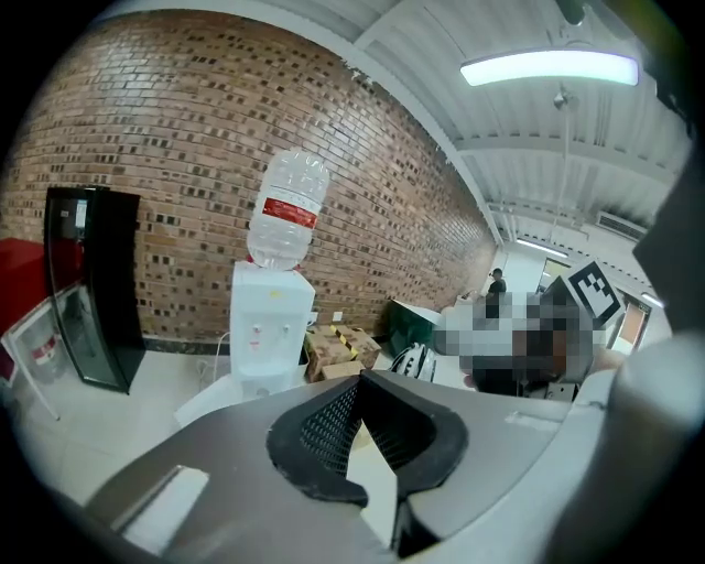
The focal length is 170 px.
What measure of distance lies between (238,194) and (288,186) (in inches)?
22.40

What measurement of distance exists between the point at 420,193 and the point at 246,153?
4.883 feet

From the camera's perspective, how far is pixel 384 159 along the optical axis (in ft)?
3.730

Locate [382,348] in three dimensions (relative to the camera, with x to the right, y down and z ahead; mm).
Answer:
(311, 728, 1790)

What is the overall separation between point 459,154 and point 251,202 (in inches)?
93.63

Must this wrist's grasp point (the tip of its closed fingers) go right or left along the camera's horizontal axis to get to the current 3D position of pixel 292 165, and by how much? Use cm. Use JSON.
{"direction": "left", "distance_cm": 21.0}

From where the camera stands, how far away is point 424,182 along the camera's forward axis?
1.449m

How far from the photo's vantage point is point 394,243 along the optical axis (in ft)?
5.009

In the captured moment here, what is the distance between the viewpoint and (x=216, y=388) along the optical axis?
1.539 ft

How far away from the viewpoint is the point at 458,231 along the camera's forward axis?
2.141m

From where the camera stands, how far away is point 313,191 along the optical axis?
51.8 cm

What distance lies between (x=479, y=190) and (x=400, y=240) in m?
2.047

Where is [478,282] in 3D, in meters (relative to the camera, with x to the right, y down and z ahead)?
(3.024, -0.040, 3.535)

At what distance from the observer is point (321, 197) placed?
0.565 meters

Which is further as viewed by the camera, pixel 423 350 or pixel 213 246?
pixel 423 350

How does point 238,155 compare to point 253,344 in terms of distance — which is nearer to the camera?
point 253,344

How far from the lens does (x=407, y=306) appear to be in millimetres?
1394

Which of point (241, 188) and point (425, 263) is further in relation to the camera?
point (425, 263)

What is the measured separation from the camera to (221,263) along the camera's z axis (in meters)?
0.842

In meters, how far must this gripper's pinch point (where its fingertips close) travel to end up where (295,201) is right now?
0.534

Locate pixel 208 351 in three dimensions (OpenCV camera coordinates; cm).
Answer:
(-105.1, 48.8, 91.6)

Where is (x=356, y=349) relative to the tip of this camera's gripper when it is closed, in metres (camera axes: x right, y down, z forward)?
(0.001, 0.446, 1.103)

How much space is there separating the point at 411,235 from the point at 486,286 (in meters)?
3.907

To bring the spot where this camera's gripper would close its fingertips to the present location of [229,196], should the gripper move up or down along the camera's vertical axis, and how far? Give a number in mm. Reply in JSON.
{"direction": "up", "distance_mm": 545}

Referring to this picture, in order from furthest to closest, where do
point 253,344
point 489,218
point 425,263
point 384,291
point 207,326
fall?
1. point 489,218
2. point 425,263
3. point 384,291
4. point 207,326
5. point 253,344

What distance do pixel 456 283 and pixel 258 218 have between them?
3086mm

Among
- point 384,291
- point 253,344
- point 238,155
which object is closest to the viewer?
point 253,344
